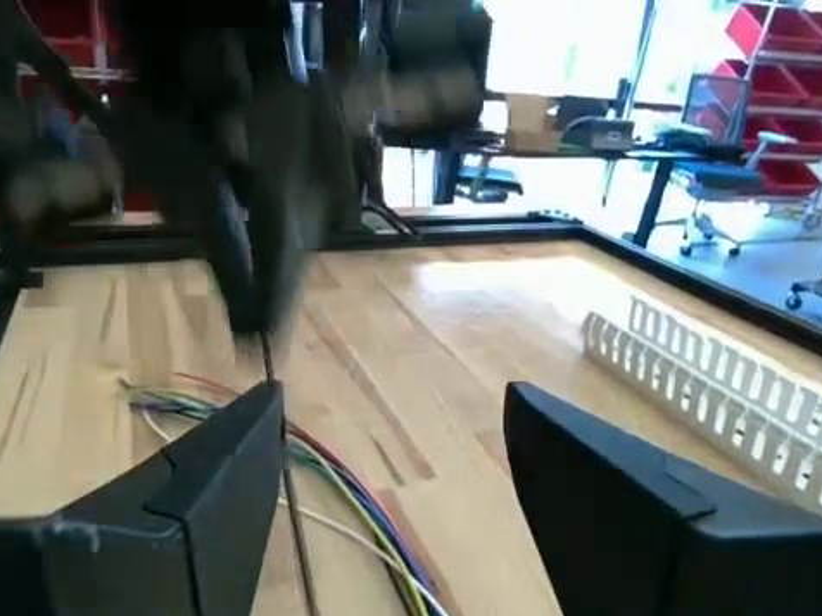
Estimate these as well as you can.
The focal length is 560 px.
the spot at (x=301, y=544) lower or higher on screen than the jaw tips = Lower.
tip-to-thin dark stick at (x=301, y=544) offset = 1.4 in left; 6.4 in down; 5.4 in forward.
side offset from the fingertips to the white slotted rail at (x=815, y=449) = 10.5 in right.
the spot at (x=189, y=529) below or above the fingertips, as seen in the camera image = Below.
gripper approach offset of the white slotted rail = 7.2 in.
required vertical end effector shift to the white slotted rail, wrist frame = 5.4 in down.
